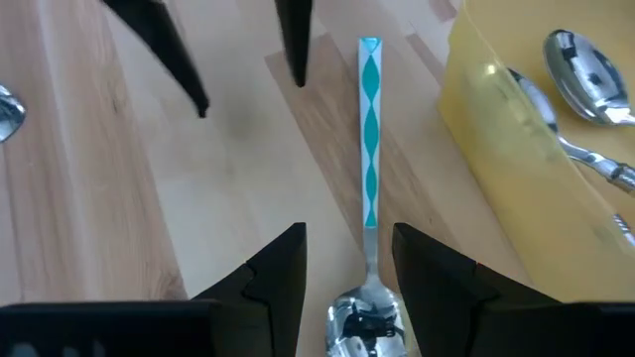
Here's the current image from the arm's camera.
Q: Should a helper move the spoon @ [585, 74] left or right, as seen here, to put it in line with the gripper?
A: left
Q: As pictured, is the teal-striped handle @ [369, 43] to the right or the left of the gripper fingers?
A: right
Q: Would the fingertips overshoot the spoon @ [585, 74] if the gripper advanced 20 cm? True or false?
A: true
